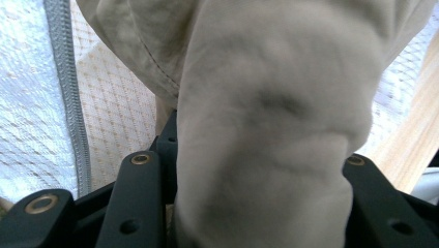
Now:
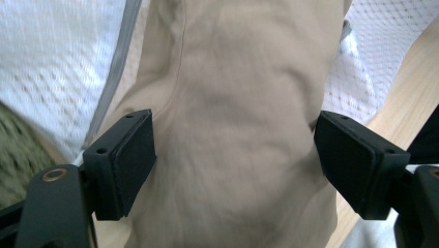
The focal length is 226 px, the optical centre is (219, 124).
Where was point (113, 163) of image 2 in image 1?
on the gripper
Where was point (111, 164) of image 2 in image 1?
on the gripper
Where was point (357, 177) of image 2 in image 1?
on the gripper
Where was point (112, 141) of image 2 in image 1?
on the gripper
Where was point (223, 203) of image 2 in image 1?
out of view
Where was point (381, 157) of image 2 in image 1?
on the gripper
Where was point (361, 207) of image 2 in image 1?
on the gripper
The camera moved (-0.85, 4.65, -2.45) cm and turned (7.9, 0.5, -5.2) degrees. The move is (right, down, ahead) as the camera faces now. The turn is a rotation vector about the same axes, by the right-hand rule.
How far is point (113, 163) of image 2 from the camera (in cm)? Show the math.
In image 1: it moves with the camera, so can't triangulate
Depth by eye ~ 6.5 cm
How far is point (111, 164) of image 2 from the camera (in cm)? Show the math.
In image 1: it moves with the camera, so can't triangulate
Depth by eye ~ 6.4 cm
